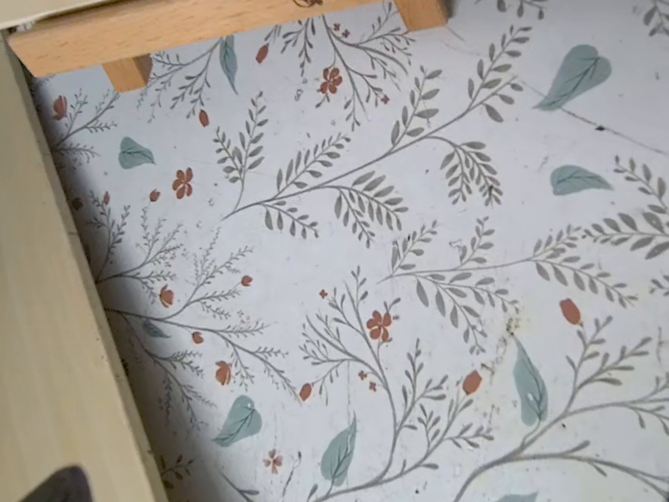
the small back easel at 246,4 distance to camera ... 22.2 centimeters
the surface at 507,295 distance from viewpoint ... 23.9 centimeters
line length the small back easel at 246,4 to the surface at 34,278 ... 23.2 centimeters
